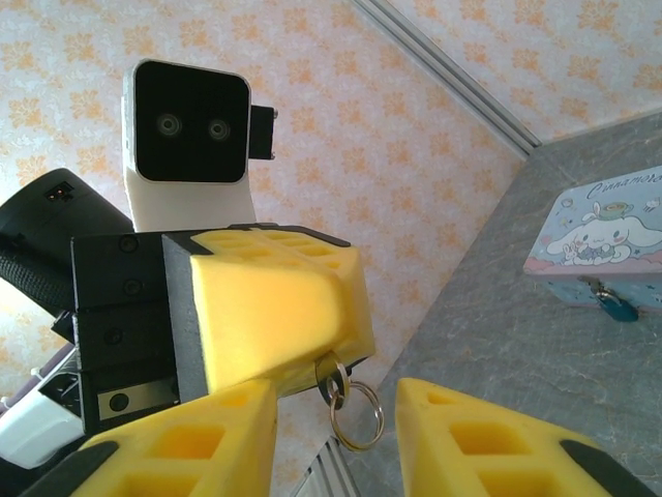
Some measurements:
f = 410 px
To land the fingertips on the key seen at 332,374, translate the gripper 0.001m to the left, 0.006m up and 0.001m forward.
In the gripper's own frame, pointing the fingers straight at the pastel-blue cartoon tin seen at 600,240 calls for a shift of 0.271m to the right and 0.103m down.
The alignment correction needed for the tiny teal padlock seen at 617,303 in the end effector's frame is 0.287m to the right and 0.160m down.
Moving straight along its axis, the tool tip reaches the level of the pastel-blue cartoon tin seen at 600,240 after 0.302m.
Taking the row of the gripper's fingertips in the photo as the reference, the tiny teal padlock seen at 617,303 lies above it.
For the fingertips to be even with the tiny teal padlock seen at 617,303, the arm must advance 0.272m.
